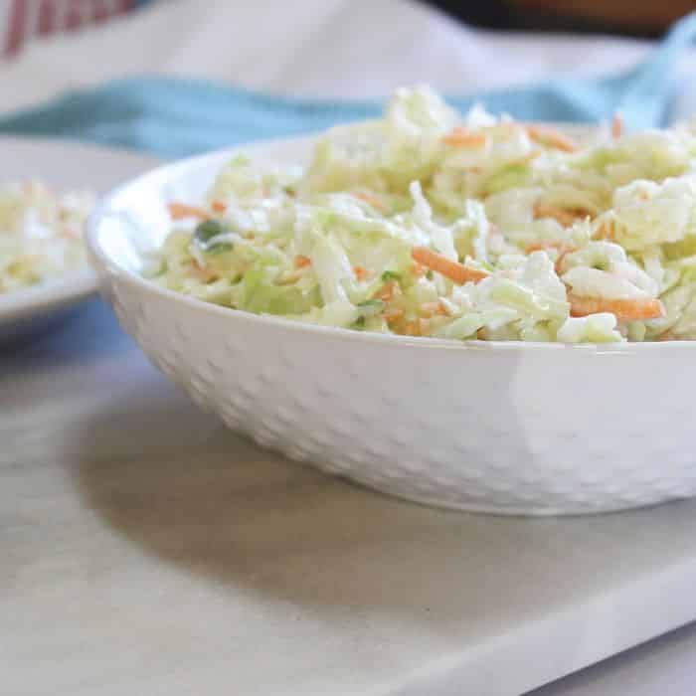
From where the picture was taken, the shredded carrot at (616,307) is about 421 mm away.
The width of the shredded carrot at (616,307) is 4 mm.
